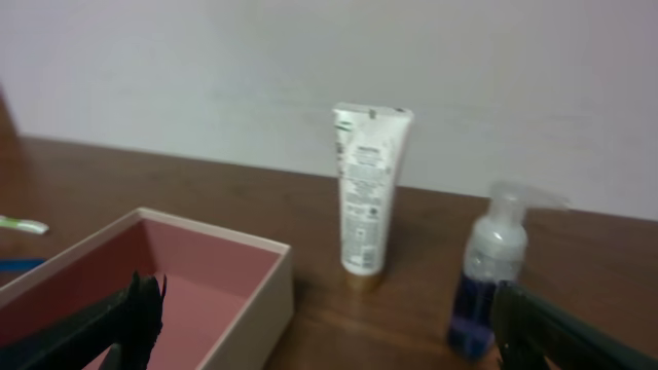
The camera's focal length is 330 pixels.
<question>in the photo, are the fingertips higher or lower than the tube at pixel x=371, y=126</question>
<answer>lower</answer>
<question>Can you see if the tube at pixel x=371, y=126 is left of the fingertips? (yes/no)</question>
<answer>no</answer>
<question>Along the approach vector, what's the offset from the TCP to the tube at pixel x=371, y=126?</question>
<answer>9.3 in</answer>
